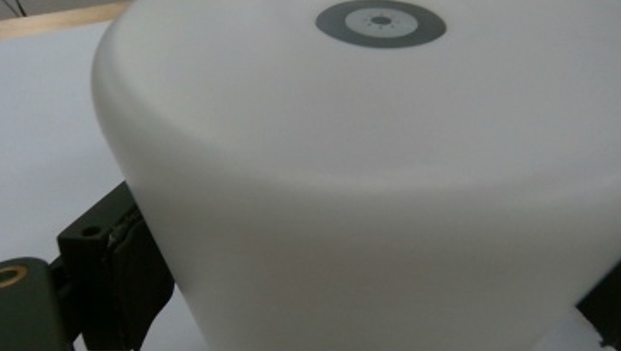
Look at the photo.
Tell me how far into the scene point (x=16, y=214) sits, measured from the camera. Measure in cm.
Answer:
18.3 centimetres
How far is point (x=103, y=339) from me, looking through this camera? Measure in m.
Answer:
0.075 metres
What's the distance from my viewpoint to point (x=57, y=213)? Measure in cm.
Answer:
18.7 centimetres
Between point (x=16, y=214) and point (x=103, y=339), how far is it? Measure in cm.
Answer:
15.0 centimetres
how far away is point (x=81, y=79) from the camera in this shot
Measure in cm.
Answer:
27.1 centimetres
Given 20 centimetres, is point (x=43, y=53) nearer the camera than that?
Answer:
Nope
